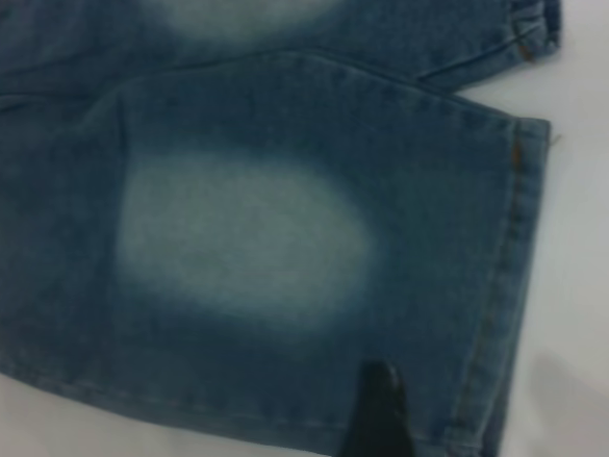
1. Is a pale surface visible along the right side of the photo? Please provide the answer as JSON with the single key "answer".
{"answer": "yes"}
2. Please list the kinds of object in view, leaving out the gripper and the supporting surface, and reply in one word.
Garment
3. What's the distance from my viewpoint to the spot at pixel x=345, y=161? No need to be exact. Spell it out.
Fourteen inches
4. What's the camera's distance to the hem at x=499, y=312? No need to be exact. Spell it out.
Thirteen inches
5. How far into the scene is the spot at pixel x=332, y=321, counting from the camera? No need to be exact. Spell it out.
Fourteen inches
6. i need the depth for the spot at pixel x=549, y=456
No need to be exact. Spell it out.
Twelve inches
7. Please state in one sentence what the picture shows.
The picture shows part of a blue denim garment with two legs and faded patches, lying on a pale surface, with a dark, blurred shape at the bottom edge.
